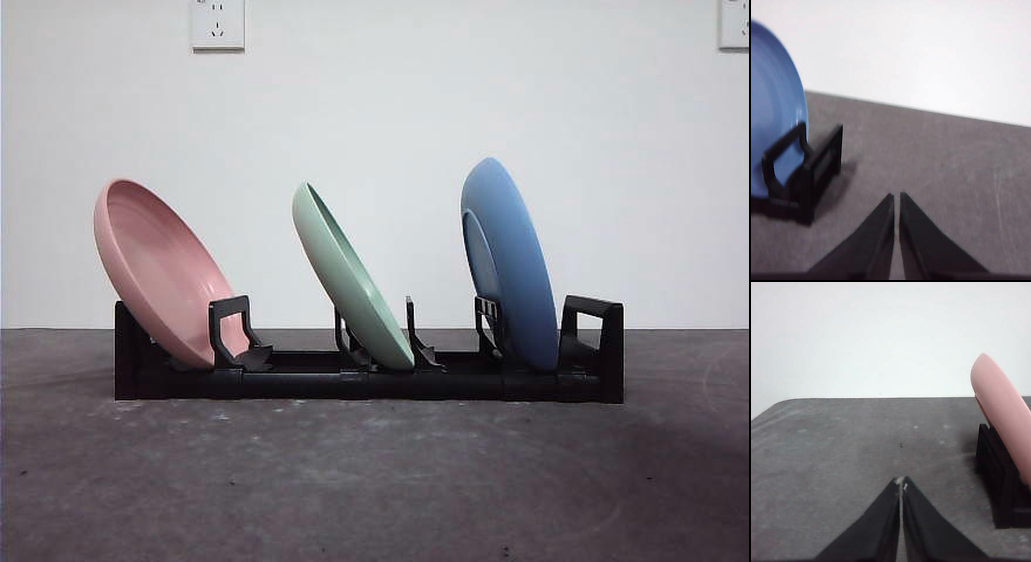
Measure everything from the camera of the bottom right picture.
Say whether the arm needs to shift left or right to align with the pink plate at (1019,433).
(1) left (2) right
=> (2) right
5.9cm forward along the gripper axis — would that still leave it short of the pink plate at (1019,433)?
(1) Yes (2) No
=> (1) Yes
